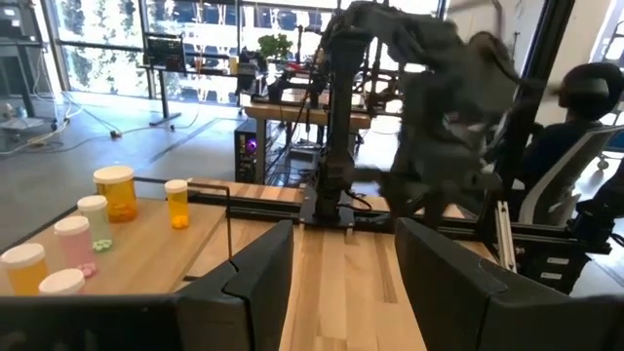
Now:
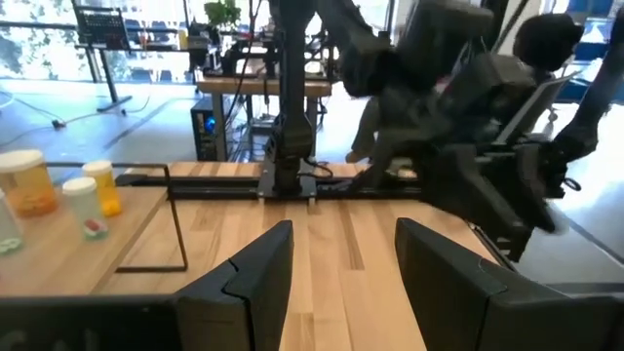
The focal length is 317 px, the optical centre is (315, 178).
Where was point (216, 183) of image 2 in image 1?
[261, 205]
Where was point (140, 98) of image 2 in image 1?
[189, 116]
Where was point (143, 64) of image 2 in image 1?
[193, 84]
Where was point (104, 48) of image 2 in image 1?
[163, 69]
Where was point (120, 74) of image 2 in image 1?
[171, 92]
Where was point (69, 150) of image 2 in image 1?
[121, 159]
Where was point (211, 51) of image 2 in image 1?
[257, 77]
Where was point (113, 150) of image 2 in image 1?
[160, 162]
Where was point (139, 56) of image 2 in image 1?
[190, 76]
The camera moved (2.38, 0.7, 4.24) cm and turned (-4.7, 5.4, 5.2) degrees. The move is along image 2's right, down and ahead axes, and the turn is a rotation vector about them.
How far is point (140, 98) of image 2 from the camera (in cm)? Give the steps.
In image 1: (189, 116)
Lens distortion: small
With the camera's turn undone = (189, 116) rotated by (4.7, -5.4, -5.2) degrees = (143, 99)
Parallax in x = 143 - 140 = 3 px, too small to triangulate
Estimated depth: about 386.7 cm
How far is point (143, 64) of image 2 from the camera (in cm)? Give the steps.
In image 1: (193, 84)
Lens distortion: small
With the camera's turn undone = (193, 84) rotated by (4.7, -5.4, -5.2) degrees = (143, 64)
Parallax in x = 143 - 143 = 0 px, too small to triangulate
Estimated depth: about 371.2 cm
